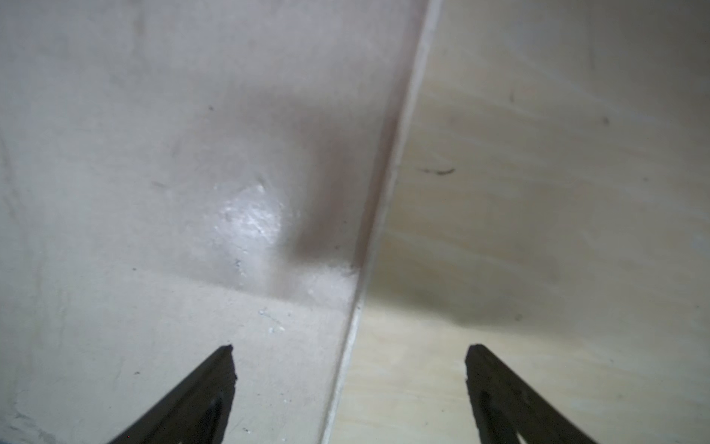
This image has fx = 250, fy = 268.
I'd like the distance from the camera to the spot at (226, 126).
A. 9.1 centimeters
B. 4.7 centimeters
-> A.
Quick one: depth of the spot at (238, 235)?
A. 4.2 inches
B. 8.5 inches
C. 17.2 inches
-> A.
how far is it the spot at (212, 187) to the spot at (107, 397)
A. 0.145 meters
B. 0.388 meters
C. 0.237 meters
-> A.
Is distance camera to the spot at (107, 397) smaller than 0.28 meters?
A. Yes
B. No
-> A.
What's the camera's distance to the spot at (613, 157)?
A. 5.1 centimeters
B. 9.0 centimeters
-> B.
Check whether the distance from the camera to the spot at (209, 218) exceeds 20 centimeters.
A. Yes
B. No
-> B.
